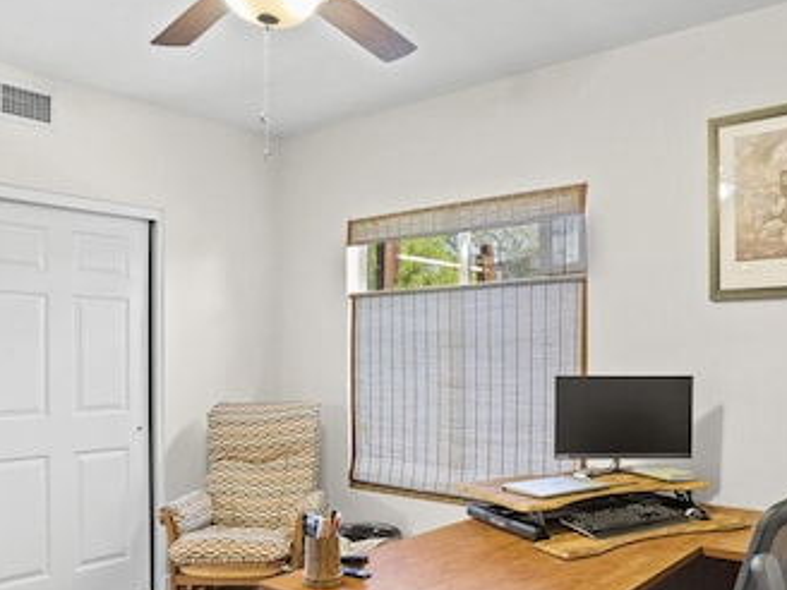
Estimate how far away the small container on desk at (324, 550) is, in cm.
186.9
